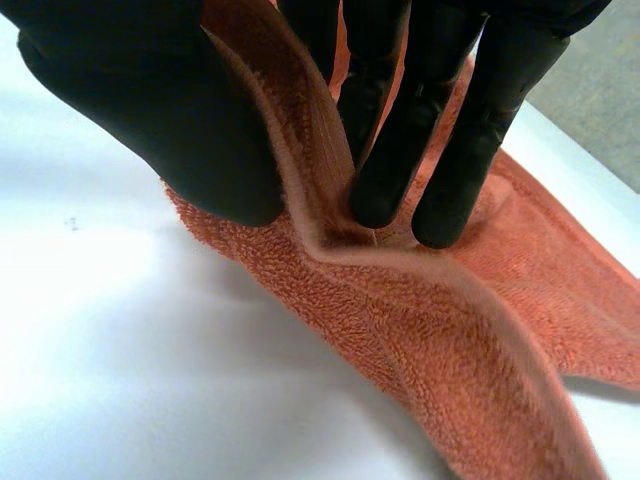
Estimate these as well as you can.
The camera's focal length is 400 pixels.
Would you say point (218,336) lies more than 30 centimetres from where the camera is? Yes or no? No.
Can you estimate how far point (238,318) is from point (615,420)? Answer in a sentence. Going straight from point (615,420) to point (238,318) covers 20 centimetres.
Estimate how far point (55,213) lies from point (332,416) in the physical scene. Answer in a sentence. A straight line from point (332,416) to point (55,213) would be 13 centimetres long.
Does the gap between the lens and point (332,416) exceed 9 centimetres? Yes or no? Yes.
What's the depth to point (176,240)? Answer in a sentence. The camera sees point (176,240) at a depth of 17 centimetres.
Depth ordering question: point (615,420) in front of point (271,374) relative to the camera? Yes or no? No.
